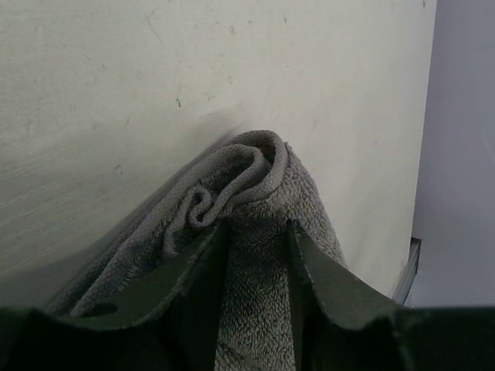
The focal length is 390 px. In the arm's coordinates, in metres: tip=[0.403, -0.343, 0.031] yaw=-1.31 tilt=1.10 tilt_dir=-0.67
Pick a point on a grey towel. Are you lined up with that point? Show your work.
Grey towel: at (252, 184)
Where the gripper would land if lowered straight down: (256, 223)
Offset right in the image ≈ 0.003 m
Offset up in the image ≈ 0.014 m
Image right, in the arm's axes = (cos(yaw), sin(yaw)) = (cos(-1.31), sin(-1.31)) = (0.258, -0.966)
Image up, in the arm's axes = (-sin(yaw), cos(yaw)) = (0.966, 0.258)
Move = offset right × image right + offset up × image up = 0.003 × (0.258, -0.966) + 0.014 × (0.966, 0.258) = (0.014, 0.001) m
Target = tip + move = (0.403, -0.343) + (0.014, 0.001) = (0.417, -0.342) m
Length of the move = √(0.014² + 0.001²) = 0.014 m
Lined up (within 0.02 m)? 0.014 < 0.02, so yes
